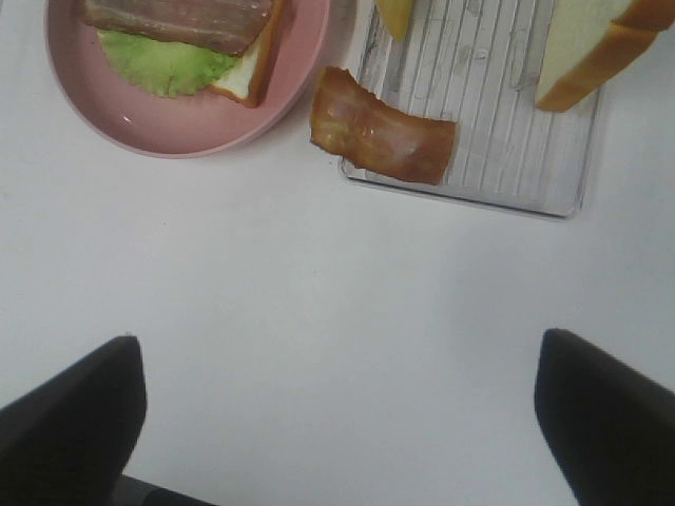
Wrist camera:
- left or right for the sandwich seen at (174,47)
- Left.
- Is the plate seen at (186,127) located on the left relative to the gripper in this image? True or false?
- True.
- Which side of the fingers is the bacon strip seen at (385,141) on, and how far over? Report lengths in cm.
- Right: 3.6 cm.
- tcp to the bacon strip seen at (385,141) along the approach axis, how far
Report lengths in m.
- 0.239 m.
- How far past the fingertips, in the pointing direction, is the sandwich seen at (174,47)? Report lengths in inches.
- 11.1 in.
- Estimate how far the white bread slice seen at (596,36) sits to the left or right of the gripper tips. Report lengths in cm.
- Right: 11.8 cm.
